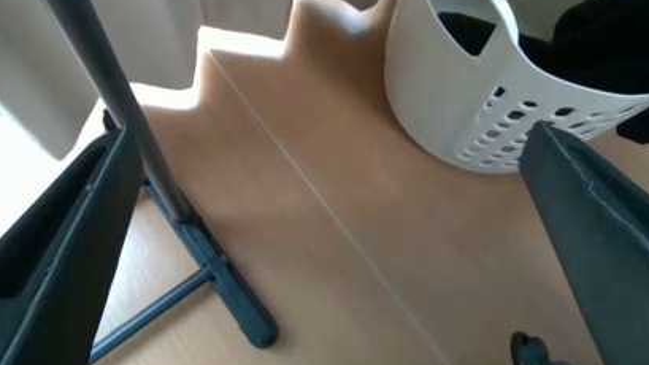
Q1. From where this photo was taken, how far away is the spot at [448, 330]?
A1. roughly 72.6 cm

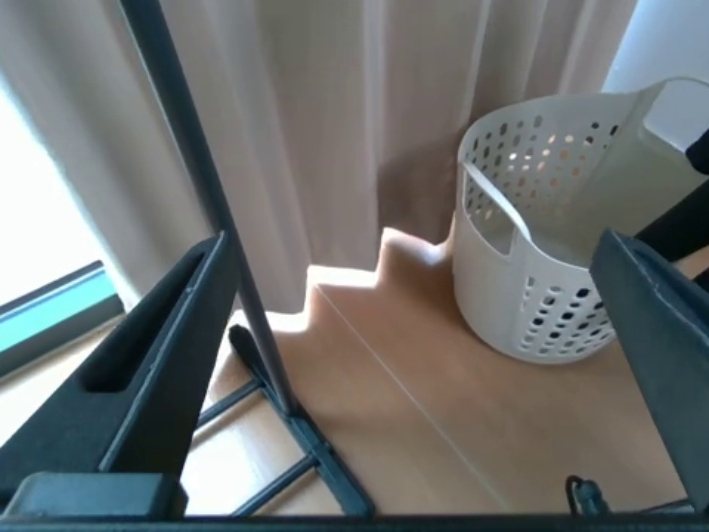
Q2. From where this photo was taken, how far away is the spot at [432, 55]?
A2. roughly 71.8 cm

